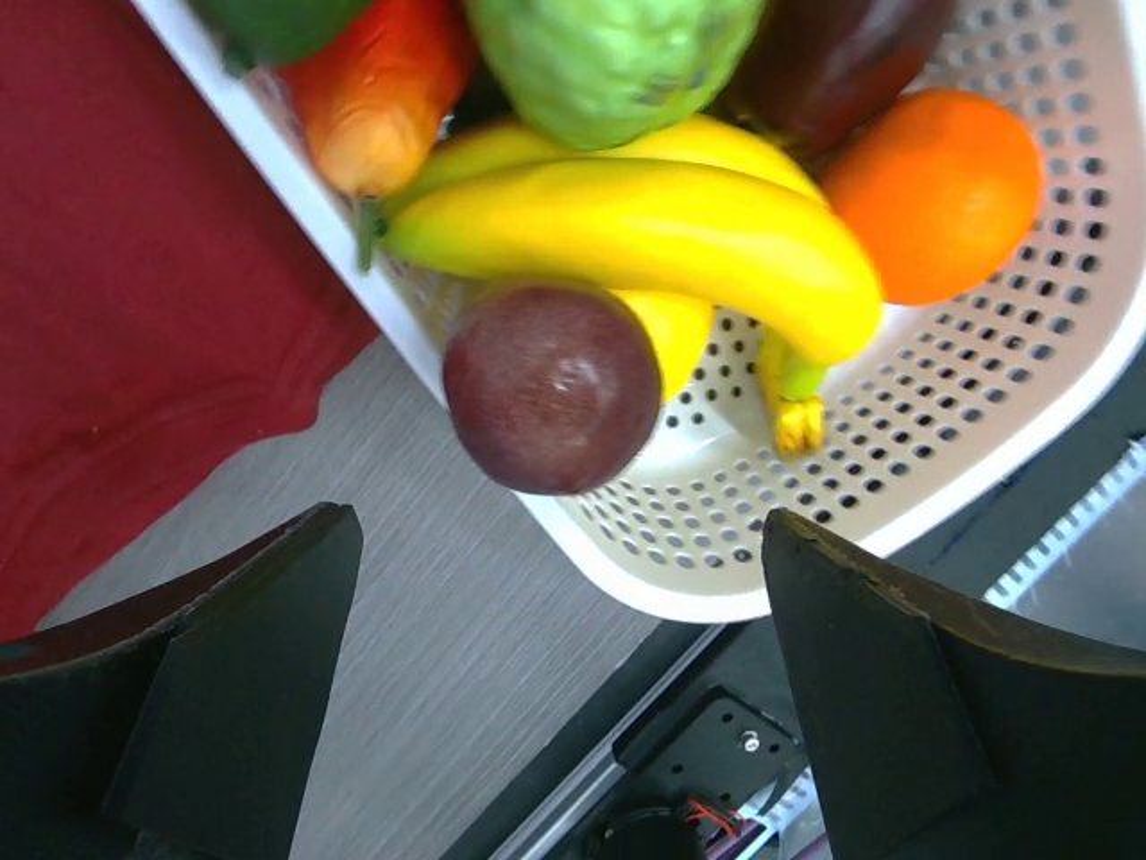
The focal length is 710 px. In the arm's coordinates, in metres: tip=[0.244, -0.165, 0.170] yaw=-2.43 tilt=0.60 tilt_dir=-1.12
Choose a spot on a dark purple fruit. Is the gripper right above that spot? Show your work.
Dark purple fruit: at (550, 375)
Spot straight below the gripper: (541, 478)
Offset right in the image ≈ 0.002 m
Offset up in the image ≈ 0.026 m
Image right, in the arm's axes = (cos(yaw), sin(yaw)) = (cos(-2.43), sin(-2.43)) = (-0.757, -0.653)
Image up, in the arm's axes = (-sin(yaw), cos(yaw)) = (0.653, -0.757)
Move = offset right × image right + offset up × image up = 0.002 × (-0.757, -0.653) + 0.026 × (0.653, -0.757) = (0.015, -0.021) m
Target = tip + move = (0.244, -0.165) + (0.015, -0.021) = (0.259, -0.186) m
Distance to move = √(0.015² + (-0.021)²) = 0.026 m
Lined up (within 0.02 m)? 0.026 ≥ 0.02, so no
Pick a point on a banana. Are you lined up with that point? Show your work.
Banana: at (722, 237)
Spot straight below the gripper: (541, 478)
Offset right in the image ≈ 0.053 m
Offset up in the image ≈ 0.056 m
Image right, in the arm's axes = (cos(yaw), sin(yaw)) = (cos(-2.43), sin(-2.43)) = (-0.757, -0.653)
Image up, in the arm's axes = (-sin(yaw), cos(yaw)) = (0.653, -0.757)
Move = offset right × image right + offset up × image up = 0.053 × (-0.757, -0.653) + 0.056 × (0.653, -0.757) = (-0.004, -0.077) m
Target = tip + move = (0.244, -0.165) + (-0.004, -0.077) = (0.240, -0.242) m
Distance to move = √((-0.004)² + (-0.077)²) = 0.077 m
Lined up (within 0.02 m)? 0.077 ≥ 0.02, so no
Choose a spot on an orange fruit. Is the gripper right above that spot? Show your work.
Orange fruit: at (937, 189)
Spot straight below the gripper: (541, 478)
Offset right in the image ≈ 0.142 m
Offset up in the image ≈ 0.071 m
Image right, in the arm's axes = (cos(yaw), sin(yaw)) = (cos(-2.43), sin(-2.43)) = (-0.757, -0.653)
Image up, in the arm's axes = (-sin(yaw), cos(yaw)) = (0.653, -0.757)
Move = offset right × image right + offset up × image up = 0.142 × (-0.757, -0.653) + 0.071 × (0.653, -0.757) = (-0.061, -0.146) m
Target = tip + move = (0.244, -0.165) + (-0.061, -0.146) = (0.183, -0.311) m
Distance to move = √((-0.061)² + (-0.146)²) = 0.158 m
Lined up (within 0.02 m)? 0.158 ≥ 0.02, so no
